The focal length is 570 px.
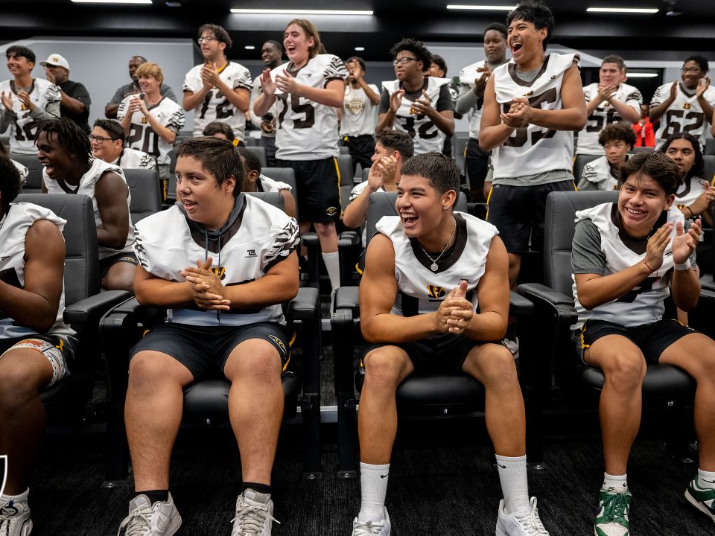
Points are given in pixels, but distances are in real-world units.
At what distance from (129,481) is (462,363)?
1.26 meters

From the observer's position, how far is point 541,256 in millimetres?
2866

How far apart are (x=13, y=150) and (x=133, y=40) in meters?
5.86

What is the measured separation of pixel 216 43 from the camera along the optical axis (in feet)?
13.4

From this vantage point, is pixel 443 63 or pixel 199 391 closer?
pixel 199 391

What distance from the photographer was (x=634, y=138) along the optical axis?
3510mm

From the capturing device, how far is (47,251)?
1.94m

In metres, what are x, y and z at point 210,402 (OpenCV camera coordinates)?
(-0.43, 0.39, 1.70)

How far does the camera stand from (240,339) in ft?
6.08

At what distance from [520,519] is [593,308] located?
2.59 feet

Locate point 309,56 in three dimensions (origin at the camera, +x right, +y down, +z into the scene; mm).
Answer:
(-301, -1333, 3634)

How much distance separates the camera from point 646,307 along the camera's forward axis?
2.02 metres

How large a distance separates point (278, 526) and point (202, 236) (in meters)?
0.96

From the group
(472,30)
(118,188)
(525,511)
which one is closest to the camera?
(525,511)

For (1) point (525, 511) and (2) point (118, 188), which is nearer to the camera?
(1) point (525, 511)

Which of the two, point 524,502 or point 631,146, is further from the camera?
point 631,146

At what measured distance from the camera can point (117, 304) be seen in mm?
2043

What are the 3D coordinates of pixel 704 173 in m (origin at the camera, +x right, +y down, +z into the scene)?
(2.20, -0.60, 3.53)

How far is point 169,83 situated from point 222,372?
363 inches

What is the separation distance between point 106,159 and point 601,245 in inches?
111

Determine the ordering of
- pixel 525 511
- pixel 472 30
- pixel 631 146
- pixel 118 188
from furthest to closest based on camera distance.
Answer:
pixel 472 30
pixel 631 146
pixel 118 188
pixel 525 511

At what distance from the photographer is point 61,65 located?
18.2ft

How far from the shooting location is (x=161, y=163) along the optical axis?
4449 millimetres
